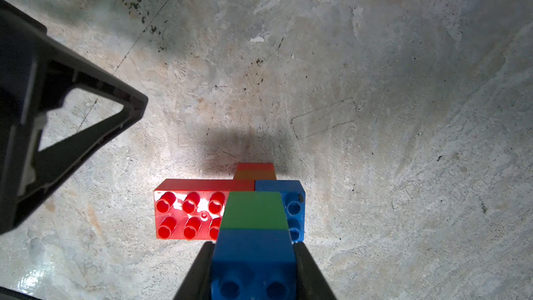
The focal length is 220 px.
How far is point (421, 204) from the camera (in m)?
0.198
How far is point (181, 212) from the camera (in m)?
0.145
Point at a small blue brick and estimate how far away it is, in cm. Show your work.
Position in the image: (253, 266)
Edges: (211, 277), (295, 277)
Span in pixels = 295 − 211 = 84 px
Physical span ≈ 2.8 cm
Depth = focal length × physical span ÷ span in pixels = 220 × 2.8 ÷ 84 = 7.3 cm
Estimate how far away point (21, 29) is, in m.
0.068
